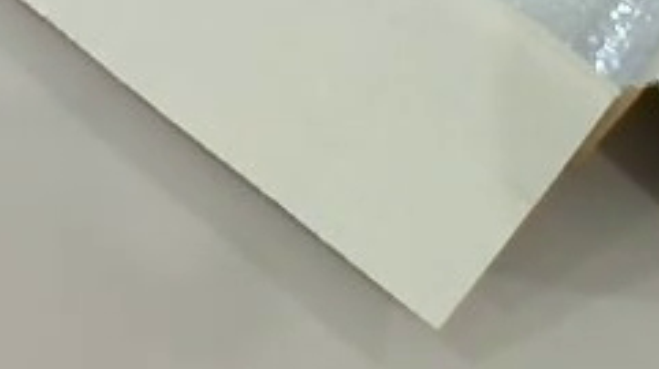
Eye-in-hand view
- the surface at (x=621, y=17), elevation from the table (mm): 17
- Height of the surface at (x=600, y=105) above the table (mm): 99
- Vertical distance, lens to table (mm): 451
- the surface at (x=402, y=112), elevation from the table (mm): 69
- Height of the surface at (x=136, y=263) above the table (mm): 0
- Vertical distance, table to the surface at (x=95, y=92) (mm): 0
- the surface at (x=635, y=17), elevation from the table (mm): 19
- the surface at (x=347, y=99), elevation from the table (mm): 63
